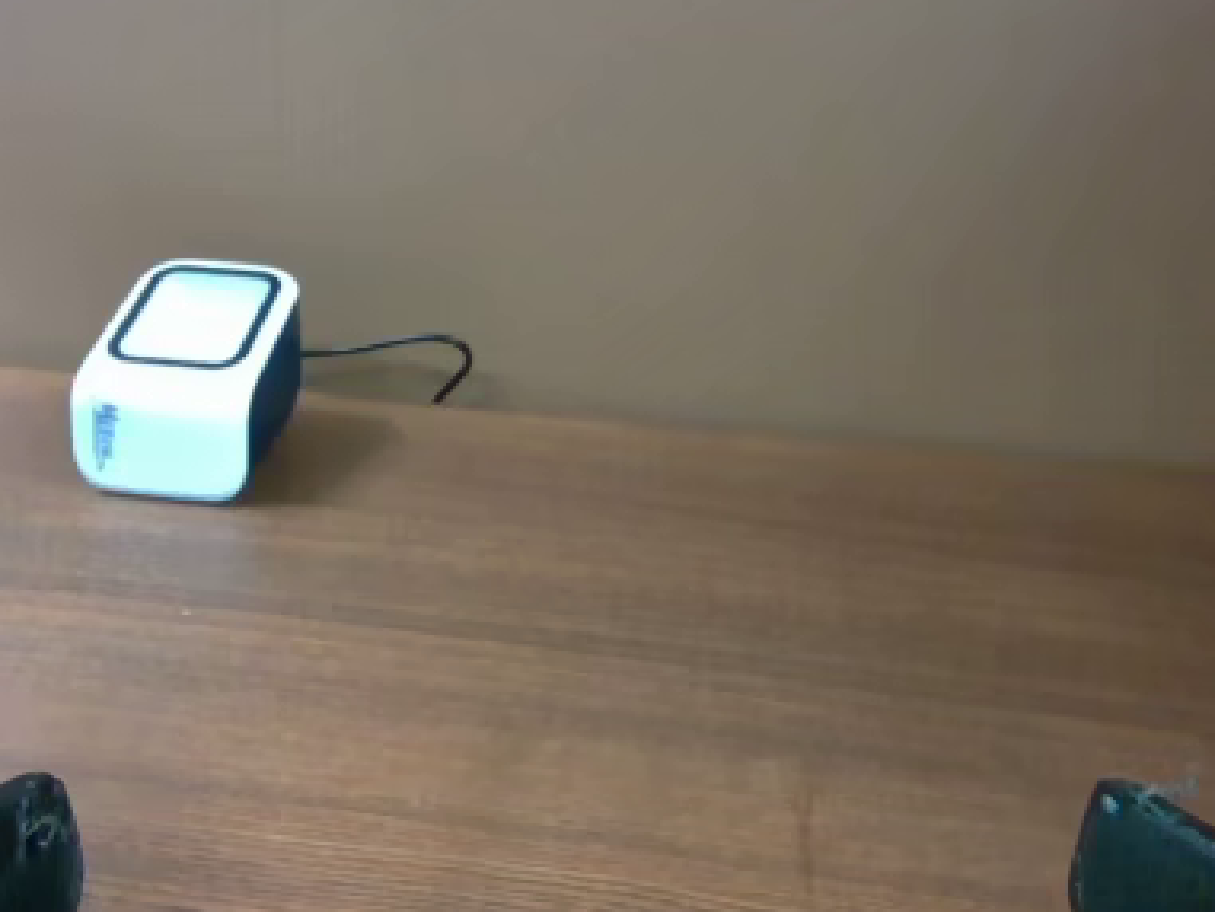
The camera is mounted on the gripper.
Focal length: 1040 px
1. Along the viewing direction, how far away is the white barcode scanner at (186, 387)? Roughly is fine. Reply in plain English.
The white barcode scanner at (186, 387) has a depth from the camera of 49 centimetres.
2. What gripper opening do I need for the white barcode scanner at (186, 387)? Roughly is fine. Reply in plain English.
For the white barcode scanner at (186, 387), the width is 11 centimetres.
